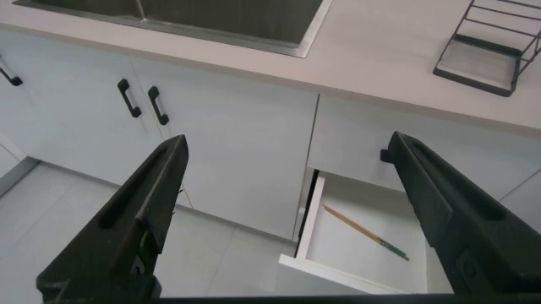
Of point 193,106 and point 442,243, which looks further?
point 193,106

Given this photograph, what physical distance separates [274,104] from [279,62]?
3.11 inches

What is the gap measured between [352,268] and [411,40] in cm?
53.0

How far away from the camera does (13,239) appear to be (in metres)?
1.085

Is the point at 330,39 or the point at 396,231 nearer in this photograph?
the point at 330,39

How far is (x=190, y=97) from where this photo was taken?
587 mm

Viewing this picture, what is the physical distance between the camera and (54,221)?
1.128m

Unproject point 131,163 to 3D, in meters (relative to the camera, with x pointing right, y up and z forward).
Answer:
(-0.456, -0.031, 0.917)

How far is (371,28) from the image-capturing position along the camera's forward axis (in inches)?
23.12

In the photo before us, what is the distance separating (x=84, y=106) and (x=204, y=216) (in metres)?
0.600

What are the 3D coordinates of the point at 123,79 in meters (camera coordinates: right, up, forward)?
(-0.319, 0.165, 0.607)

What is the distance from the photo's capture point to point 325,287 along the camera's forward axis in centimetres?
52.2

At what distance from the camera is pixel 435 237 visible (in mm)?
93

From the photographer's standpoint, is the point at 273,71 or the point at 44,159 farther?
the point at 44,159

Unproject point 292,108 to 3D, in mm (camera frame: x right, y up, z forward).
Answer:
(45, 87, 527)

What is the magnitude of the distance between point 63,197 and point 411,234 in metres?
1.357

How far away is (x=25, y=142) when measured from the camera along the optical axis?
3.503ft

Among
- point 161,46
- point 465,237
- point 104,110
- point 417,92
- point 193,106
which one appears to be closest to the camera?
point 465,237

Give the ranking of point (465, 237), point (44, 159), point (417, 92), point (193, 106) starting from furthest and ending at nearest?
point (44, 159) → point (193, 106) → point (417, 92) → point (465, 237)

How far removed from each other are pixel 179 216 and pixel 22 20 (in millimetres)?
788

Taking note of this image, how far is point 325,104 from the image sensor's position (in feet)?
1.620

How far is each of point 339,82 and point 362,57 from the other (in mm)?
100

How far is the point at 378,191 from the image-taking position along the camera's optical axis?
0.802m
